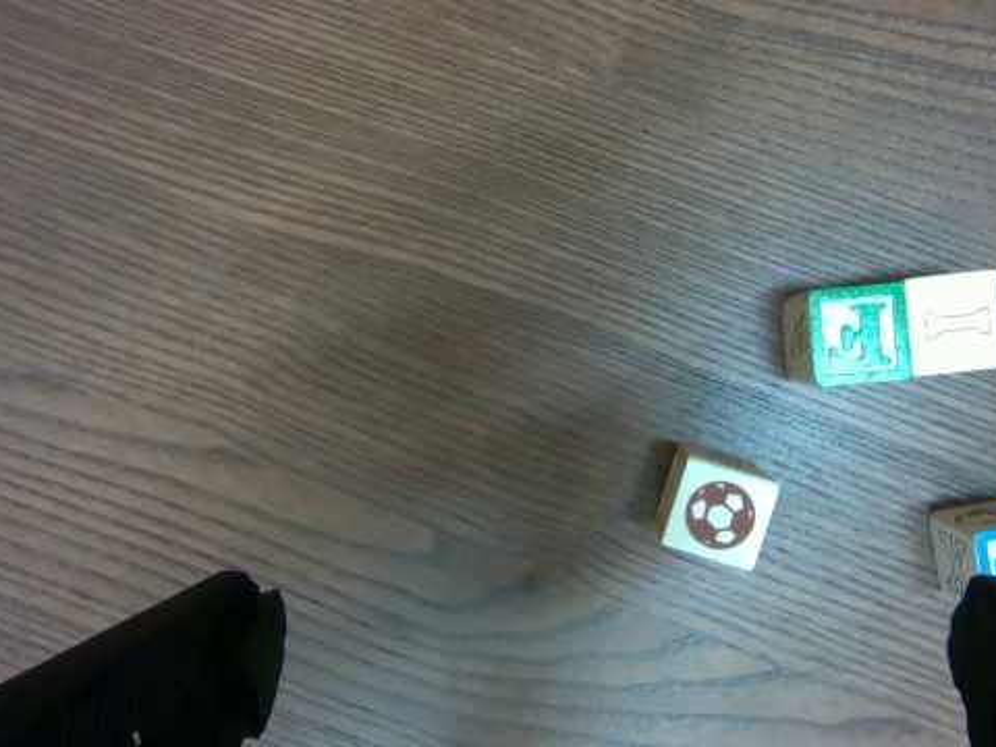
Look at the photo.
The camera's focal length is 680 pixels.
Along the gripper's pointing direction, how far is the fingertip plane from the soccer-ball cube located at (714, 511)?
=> 0.100 metres
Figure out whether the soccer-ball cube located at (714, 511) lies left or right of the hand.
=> Right
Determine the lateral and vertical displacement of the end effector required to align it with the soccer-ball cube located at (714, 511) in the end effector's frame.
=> Right: 0.039 metres, down: 0.059 metres
